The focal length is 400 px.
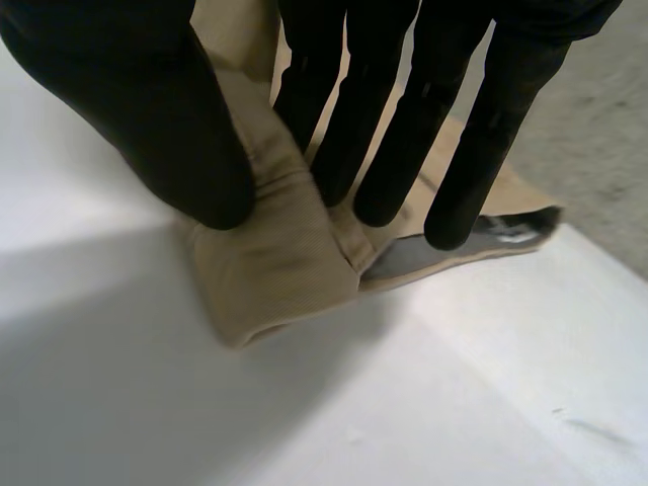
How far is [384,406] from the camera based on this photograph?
10.11 inches

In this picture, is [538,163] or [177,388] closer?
[177,388]

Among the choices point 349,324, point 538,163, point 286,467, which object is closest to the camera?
point 286,467

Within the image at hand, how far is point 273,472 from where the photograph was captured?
205 millimetres

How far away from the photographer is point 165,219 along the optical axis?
0.916 feet

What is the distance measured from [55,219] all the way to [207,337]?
0.120m

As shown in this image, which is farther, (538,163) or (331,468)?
(538,163)

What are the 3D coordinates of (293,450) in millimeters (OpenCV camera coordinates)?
(-15, 115, 216)

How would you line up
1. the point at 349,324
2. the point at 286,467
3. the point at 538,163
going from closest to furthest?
1. the point at 286,467
2. the point at 349,324
3. the point at 538,163

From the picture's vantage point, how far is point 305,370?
250mm

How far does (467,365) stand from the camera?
0.309 metres

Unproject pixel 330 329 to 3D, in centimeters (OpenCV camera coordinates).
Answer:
(0.7, 6.2, 27.8)

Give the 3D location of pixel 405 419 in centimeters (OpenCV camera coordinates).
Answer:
(5.5, 11.6, 25.7)

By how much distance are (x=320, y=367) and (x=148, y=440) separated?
107 mm

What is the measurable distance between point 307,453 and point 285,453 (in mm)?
13

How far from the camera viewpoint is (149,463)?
18.6cm

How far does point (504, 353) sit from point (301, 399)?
0.194m

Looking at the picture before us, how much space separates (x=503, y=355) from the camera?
1.090ft

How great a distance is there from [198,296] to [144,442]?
0.088 meters

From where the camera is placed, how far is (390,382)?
0.270 m

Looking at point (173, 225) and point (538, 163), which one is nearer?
point (173, 225)

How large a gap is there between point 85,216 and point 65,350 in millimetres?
92

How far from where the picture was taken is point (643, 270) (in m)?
0.569
